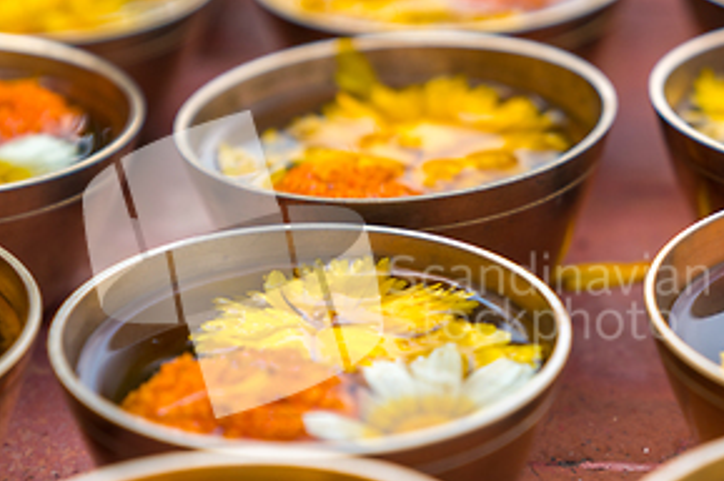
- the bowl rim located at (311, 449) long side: 121 millimeters
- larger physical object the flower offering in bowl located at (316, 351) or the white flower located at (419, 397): the flower offering in bowl
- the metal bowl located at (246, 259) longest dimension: 130 millimeters
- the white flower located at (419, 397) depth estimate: 551 millimeters
